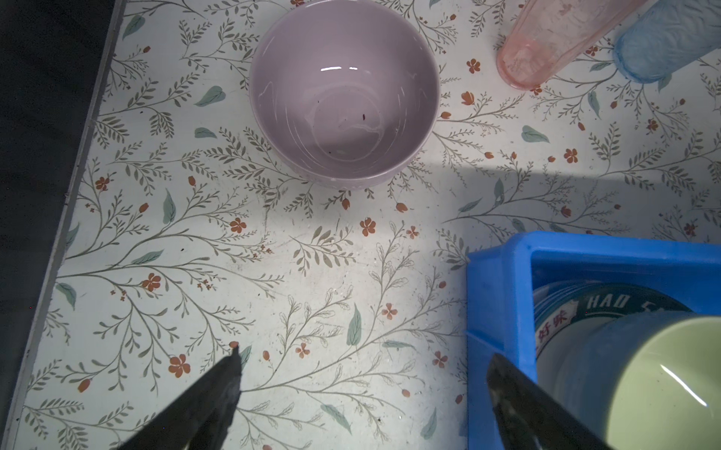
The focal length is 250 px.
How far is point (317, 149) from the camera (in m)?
0.266
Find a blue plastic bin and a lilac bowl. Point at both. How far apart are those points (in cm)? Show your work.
Blue plastic bin: at (537, 250), depth ~ 15.8 cm
Lilac bowl: at (346, 88), depth ~ 27.9 cm
Gap in the image plane ~ 20.1 cm
Depth gap = 27.9 - 15.8 = 12.1 cm
Total distance = sqrt(gap in the image plane**2 + depth gap**2) = sqrt(20.1**2 + 12.1**2) = 23.5 cm
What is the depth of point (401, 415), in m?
0.229
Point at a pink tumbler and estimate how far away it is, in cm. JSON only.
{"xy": [557, 29], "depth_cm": 21.6}
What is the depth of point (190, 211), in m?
0.248
